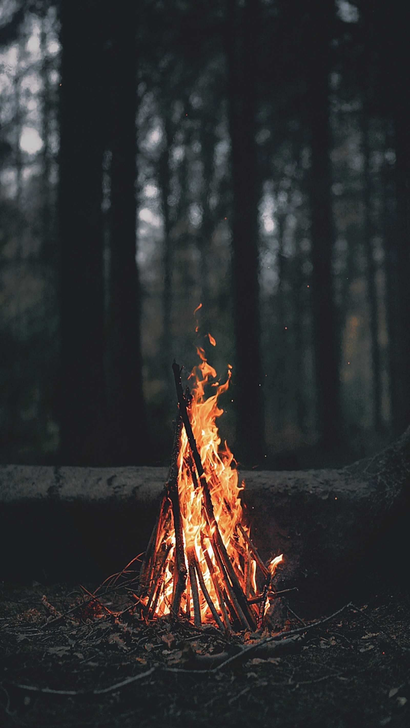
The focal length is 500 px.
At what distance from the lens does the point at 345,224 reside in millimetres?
15070

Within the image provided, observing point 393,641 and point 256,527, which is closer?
point 393,641

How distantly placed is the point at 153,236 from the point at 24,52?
545 centimetres

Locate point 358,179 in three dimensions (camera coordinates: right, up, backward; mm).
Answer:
(4096, 4931, -13289)

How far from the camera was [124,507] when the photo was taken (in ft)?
13.7

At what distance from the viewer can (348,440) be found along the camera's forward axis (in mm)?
12289

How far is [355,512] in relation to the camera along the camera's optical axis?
3.80m

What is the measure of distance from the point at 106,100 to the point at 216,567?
7851mm

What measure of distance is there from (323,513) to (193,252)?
12.0 metres

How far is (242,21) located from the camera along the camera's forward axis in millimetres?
9984

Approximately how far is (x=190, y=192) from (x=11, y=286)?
5.63 metres

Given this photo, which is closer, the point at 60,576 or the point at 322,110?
the point at 60,576

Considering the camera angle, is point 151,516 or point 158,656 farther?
point 151,516

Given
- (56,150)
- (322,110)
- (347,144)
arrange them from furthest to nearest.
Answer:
(347,144) → (322,110) → (56,150)

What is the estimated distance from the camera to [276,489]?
3.99 metres

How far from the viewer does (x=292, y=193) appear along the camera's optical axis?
508 inches

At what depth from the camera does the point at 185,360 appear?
10.1 m

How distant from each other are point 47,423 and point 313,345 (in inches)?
259

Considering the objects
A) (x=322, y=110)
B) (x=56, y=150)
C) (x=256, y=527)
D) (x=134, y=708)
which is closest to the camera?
(x=134, y=708)

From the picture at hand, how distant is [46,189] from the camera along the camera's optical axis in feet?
45.7

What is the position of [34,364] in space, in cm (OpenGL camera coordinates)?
(-413, -1, -1205)

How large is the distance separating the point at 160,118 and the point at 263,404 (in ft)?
23.0

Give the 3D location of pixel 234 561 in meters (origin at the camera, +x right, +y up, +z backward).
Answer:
(0.21, -1.40, -3.51)
